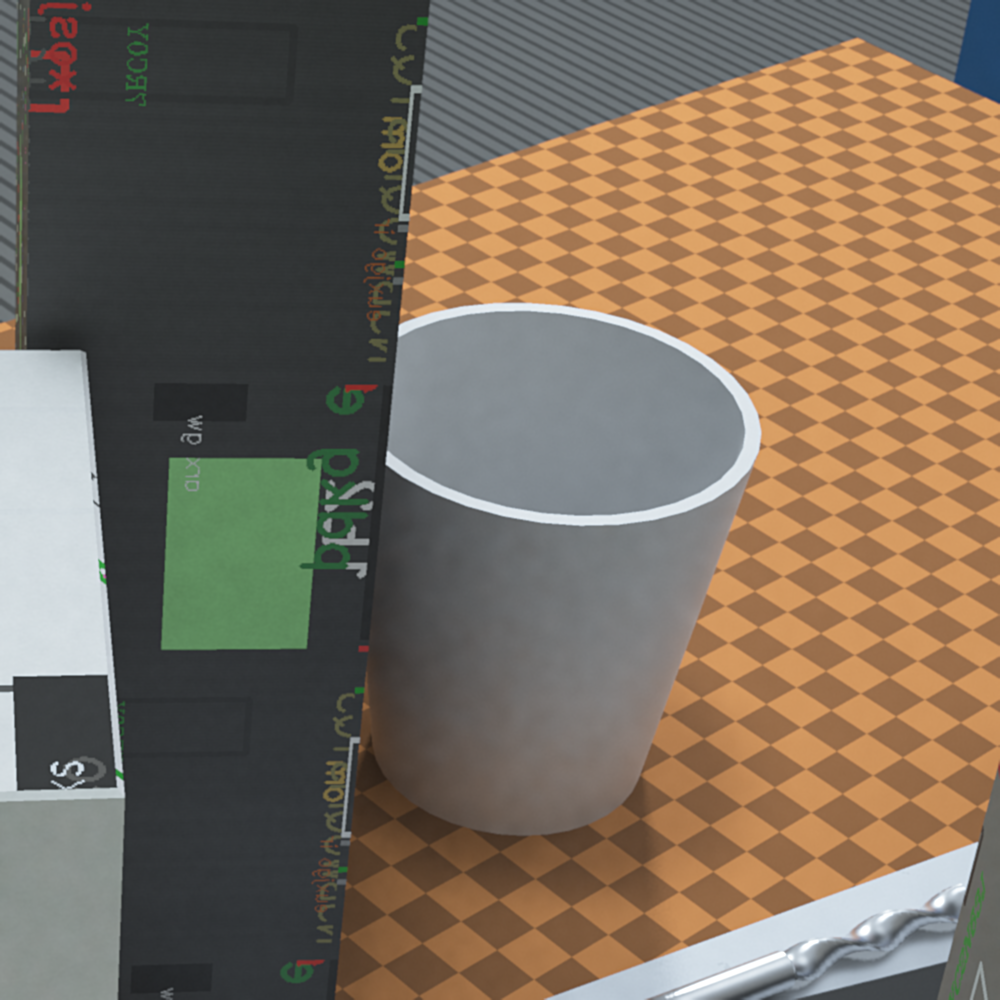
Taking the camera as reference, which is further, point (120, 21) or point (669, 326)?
point (669, 326)

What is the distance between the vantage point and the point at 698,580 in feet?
1.711

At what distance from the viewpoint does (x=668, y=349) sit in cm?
55.1

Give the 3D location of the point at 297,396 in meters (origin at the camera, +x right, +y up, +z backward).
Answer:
(-0.030, 0.015, -0.404)

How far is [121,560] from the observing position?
415 millimetres

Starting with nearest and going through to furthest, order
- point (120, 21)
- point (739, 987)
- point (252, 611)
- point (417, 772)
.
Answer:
point (120, 21)
point (252, 611)
point (739, 987)
point (417, 772)

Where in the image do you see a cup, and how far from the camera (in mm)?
(535, 606), 505 mm

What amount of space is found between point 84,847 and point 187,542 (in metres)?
0.109

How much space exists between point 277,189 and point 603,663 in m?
0.162

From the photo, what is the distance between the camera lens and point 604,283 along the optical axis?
74.7 centimetres

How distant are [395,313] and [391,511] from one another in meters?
0.114

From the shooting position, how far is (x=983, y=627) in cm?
62.6

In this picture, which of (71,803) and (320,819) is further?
(320,819)

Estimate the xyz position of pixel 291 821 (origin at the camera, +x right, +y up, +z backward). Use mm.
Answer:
(-35, -53, -450)

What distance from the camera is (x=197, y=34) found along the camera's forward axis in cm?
36.9

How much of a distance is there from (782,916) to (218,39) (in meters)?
0.237

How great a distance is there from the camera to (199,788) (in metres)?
0.443

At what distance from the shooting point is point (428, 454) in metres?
0.561
